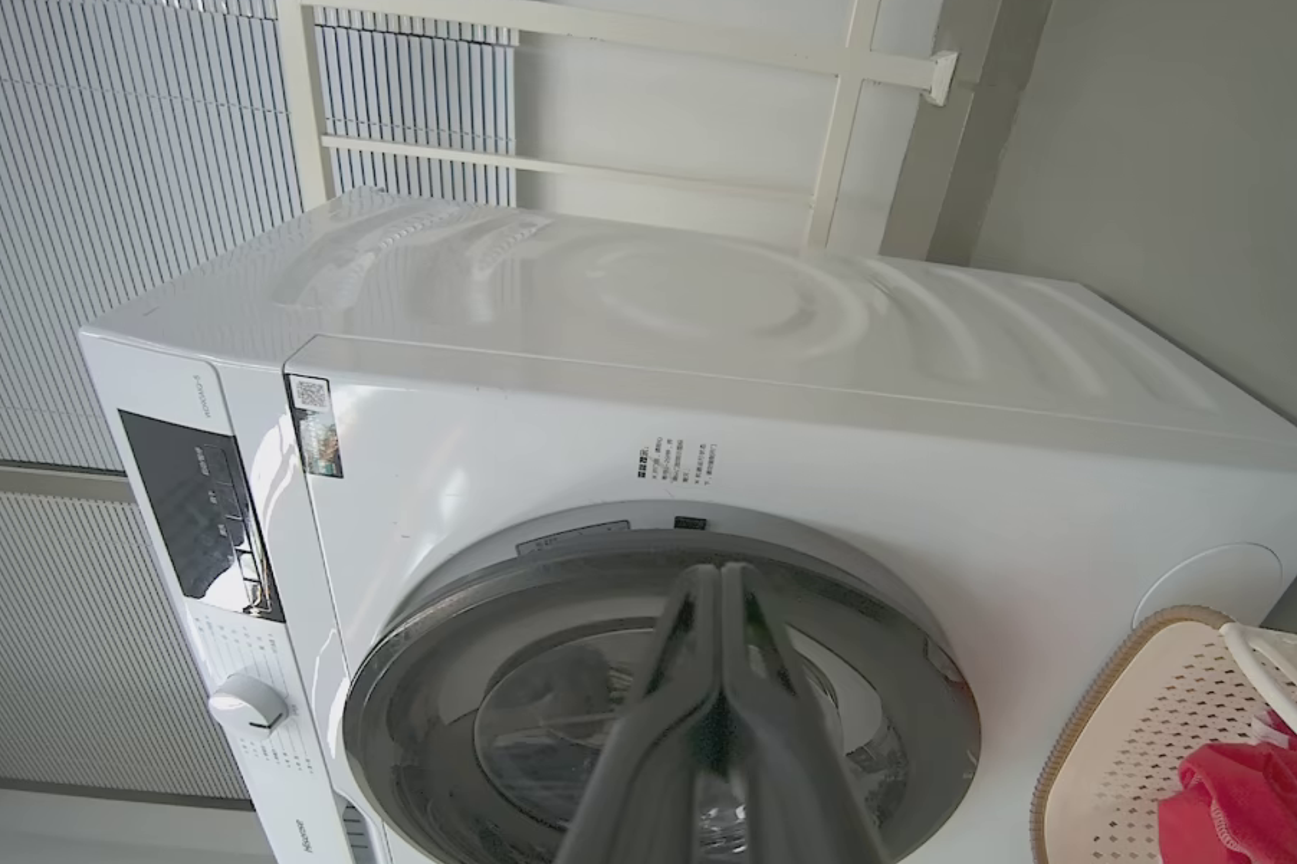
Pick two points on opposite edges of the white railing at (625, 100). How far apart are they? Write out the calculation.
True span: about 90.8 cm
Opposite edges: (288, 100), (945, 100)
Span in pixels = 945 - 288 = 657 px
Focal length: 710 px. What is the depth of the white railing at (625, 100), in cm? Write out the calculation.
Depth = focal length * true span / span in pixels = 710 * 90.8 / 657 = 98.1 cm
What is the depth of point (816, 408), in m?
0.406
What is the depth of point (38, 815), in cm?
177.7
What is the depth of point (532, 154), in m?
1.099
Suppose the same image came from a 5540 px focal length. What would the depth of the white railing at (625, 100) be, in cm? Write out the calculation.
Depth = focal length * true span / span in pixels = 5540 * 90.8 / 657 = 765.6 cm
